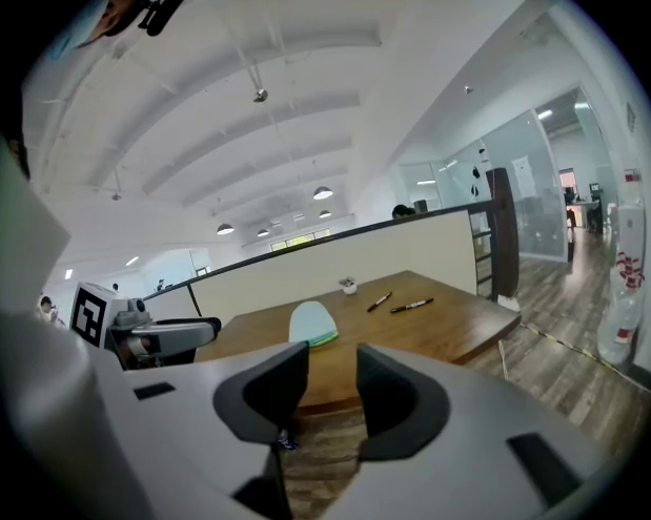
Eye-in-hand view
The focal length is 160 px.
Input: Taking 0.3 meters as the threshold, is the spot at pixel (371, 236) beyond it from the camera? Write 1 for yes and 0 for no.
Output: 1
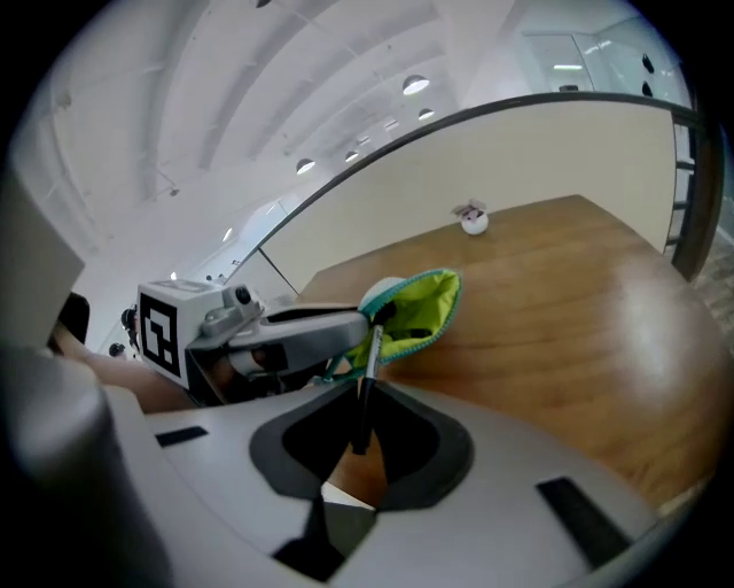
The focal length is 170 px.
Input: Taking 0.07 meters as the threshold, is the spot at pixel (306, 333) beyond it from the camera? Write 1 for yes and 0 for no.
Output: 1
